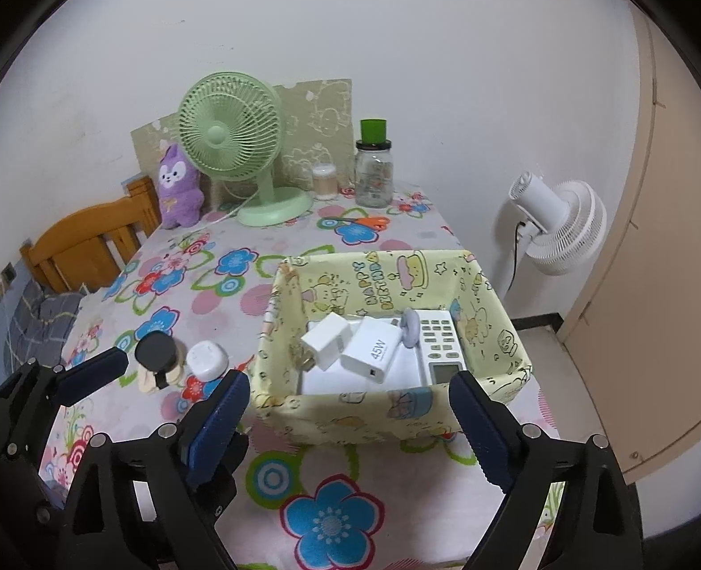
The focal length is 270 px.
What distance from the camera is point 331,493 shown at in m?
0.181

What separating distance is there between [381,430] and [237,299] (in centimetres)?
27.9

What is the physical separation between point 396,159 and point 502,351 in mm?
574

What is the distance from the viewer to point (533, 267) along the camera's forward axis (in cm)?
91.8

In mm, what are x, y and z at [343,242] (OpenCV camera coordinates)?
(-12, -72, 462)

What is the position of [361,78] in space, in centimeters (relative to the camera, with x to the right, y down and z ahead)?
(2.6, -47.0, 49.4)

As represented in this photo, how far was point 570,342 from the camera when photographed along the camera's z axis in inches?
39.50

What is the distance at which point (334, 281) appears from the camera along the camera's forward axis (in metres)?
0.277

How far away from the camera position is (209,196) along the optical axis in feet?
2.101

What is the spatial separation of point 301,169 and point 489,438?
677mm

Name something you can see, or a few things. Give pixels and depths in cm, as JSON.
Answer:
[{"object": "storage box", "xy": [395, 413], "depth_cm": 15.2}, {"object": "flowered cloth", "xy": [395, 519], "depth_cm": 15.9}, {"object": "tablecloth", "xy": [279, 479], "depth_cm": 18.9}]

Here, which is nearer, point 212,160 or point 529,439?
point 529,439

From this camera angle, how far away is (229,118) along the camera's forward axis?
0.349 meters

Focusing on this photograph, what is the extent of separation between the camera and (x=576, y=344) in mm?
965

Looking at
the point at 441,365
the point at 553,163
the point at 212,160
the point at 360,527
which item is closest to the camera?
the point at 360,527

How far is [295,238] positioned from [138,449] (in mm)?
453

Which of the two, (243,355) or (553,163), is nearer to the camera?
(243,355)

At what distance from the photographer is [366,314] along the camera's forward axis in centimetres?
30.3
